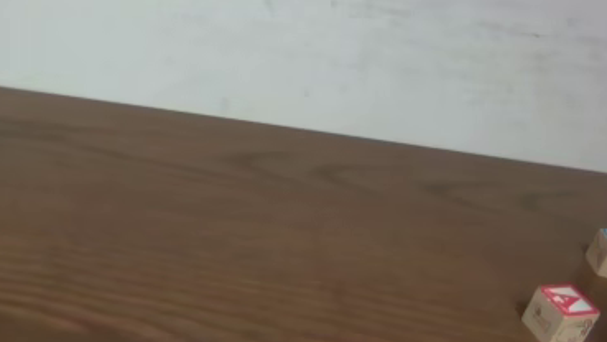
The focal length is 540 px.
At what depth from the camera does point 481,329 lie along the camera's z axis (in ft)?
1.211

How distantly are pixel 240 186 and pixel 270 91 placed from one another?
0.152 metres

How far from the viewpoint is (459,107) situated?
608 mm

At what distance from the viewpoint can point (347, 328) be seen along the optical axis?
1.146 ft

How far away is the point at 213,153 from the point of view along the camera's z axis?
21.06 inches

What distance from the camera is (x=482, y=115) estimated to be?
612 millimetres

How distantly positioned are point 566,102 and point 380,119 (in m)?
0.197

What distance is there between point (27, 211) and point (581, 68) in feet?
1.821

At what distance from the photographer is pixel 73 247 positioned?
372mm

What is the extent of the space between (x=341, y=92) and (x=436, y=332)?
312 mm

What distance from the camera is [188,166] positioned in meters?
0.503

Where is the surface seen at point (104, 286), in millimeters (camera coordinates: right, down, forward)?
(-133, 77, 342)

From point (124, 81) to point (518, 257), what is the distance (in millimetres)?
440

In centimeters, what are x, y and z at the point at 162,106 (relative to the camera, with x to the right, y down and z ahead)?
(-16.2, -7.4, 60.7)

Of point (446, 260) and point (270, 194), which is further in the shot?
point (270, 194)

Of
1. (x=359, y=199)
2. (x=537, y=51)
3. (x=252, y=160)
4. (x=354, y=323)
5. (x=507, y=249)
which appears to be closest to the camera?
(x=354, y=323)

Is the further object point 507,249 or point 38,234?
point 507,249

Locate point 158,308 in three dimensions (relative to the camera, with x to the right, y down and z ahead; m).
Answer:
(-0.094, 0.089, 0.334)

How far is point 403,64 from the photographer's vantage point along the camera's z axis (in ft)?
1.922

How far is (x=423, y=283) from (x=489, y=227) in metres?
0.122

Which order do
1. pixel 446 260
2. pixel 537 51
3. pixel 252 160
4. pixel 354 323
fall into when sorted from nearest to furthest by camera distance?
1. pixel 354 323
2. pixel 446 260
3. pixel 252 160
4. pixel 537 51

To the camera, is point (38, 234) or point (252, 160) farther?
point (252, 160)

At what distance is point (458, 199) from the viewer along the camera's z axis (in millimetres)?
532
